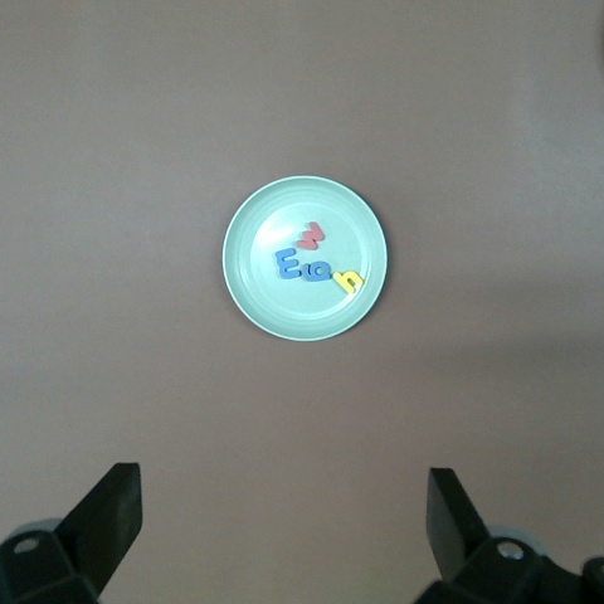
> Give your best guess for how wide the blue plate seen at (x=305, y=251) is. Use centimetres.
19.9 centimetres
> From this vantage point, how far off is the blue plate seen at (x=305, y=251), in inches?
24.0 inches
